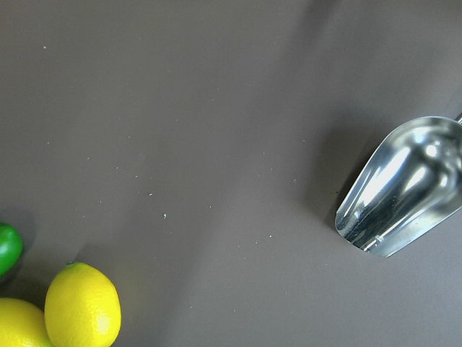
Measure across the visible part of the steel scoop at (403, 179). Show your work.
Actual size ≈ 9.6 cm
Endpoints: (380, 145), (435, 225)
Apparent size = √((435 − 380)² + (225 − 145)²) = 97 px
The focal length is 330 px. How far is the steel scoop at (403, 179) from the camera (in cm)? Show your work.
Distance = focal length × actual size ÷ apparent size = 330 × 9.6 ÷ 97 = 32.7 cm
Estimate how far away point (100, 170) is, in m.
0.356
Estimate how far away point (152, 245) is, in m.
0.356
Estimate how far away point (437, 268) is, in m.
0.347
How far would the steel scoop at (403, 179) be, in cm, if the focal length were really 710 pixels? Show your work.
Distance = focal length × actual size ÷ apparent size = 710 × 9.6 ÷ 97 = 70.3 cm
